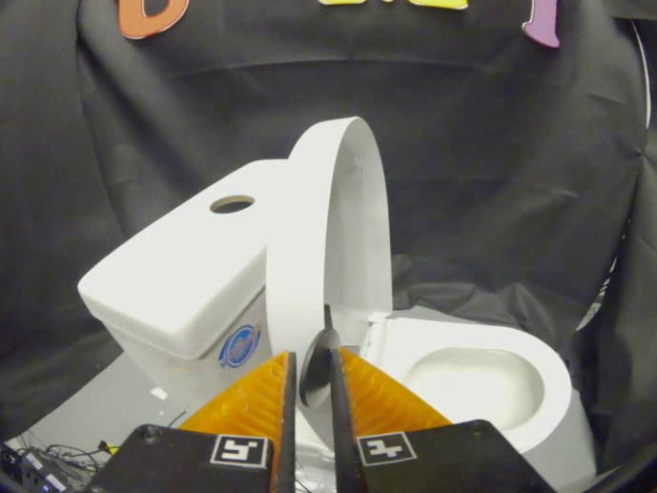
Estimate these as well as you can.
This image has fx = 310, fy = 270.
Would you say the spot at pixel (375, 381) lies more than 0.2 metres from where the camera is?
No
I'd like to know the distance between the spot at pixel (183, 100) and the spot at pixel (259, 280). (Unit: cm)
82 centimetres
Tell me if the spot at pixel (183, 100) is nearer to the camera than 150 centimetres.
Yes
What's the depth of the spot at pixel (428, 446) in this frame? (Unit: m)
0.07 metres
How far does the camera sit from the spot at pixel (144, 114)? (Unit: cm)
73 centimetres
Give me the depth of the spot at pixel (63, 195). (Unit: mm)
658 millimetres
